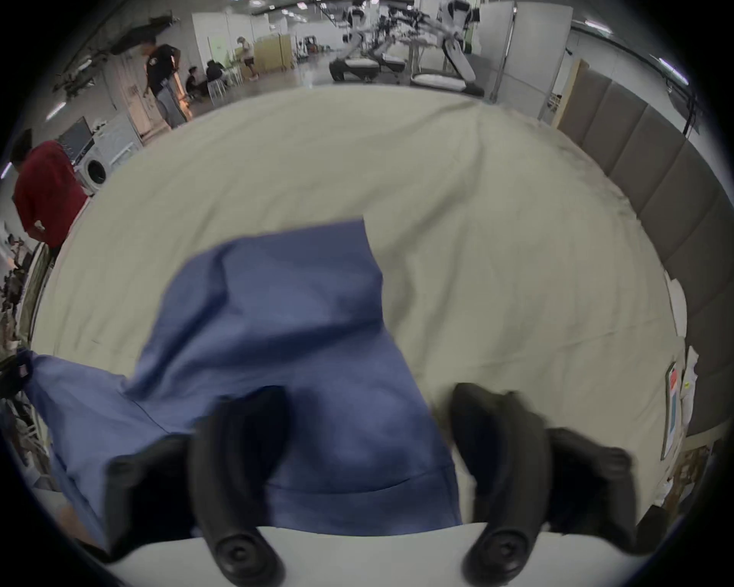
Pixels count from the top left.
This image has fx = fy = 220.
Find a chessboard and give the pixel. I can't tell, because I don't see any chessboard.
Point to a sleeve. (294, 286)
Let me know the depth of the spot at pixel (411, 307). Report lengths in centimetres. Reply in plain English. Estimated at 12.9 cm.
